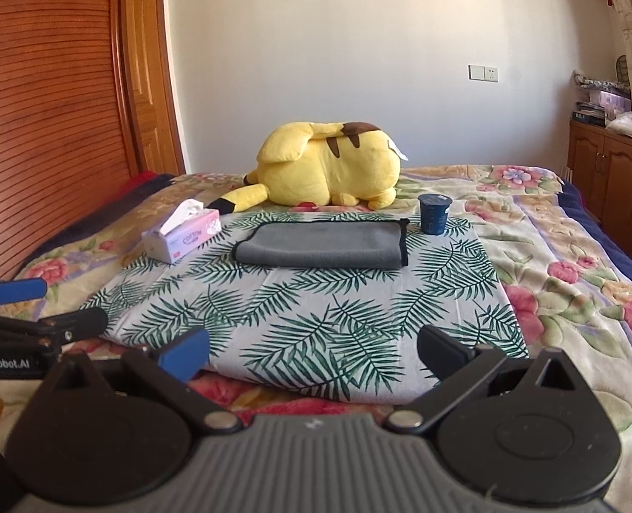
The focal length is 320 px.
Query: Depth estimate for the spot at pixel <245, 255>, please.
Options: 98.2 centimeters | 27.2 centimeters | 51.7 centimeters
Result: 51.7 centimeters
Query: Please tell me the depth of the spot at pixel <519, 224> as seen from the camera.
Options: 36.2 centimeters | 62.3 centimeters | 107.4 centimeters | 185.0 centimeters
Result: 62.3 centimeters
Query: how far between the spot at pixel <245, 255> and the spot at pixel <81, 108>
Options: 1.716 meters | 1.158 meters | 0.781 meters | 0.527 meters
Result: 0.781 meters
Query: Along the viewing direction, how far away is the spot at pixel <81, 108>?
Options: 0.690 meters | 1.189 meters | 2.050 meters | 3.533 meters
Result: 0.690 meters
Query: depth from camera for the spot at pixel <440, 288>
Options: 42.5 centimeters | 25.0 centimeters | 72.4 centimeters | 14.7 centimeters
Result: 42.5 centimeters
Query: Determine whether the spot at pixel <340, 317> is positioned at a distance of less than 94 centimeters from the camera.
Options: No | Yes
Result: Yes
